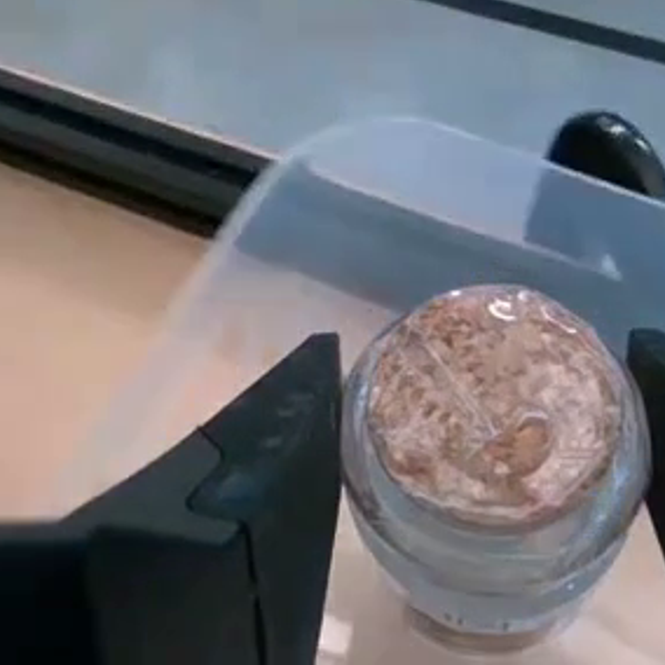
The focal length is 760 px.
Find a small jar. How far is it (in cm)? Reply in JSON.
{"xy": [495, 434], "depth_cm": 8.4}
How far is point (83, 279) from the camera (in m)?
0.210
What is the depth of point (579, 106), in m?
1.520
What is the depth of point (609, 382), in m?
0.090
